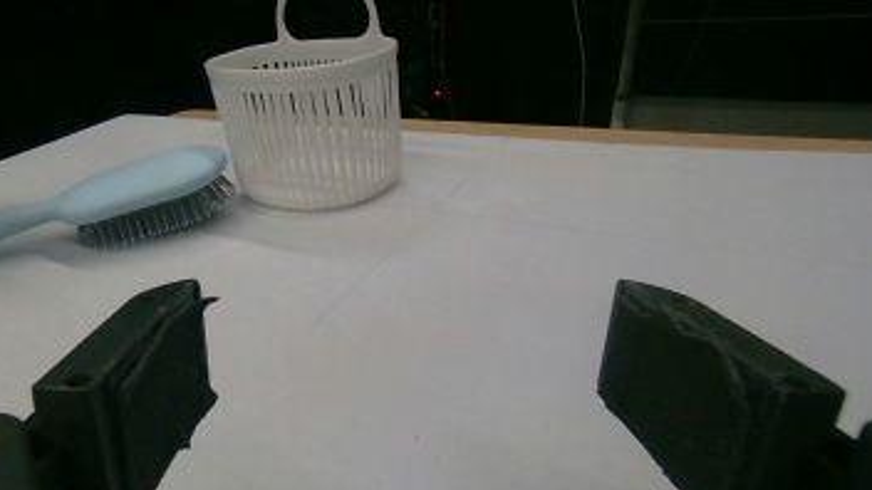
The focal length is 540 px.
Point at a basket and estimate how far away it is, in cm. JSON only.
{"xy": [305, 92], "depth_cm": 31.5}
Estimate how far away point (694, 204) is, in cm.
31.4
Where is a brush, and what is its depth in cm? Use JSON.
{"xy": [152, 196], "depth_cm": 33.7}
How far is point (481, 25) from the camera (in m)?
1.71
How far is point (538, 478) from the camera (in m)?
0.17
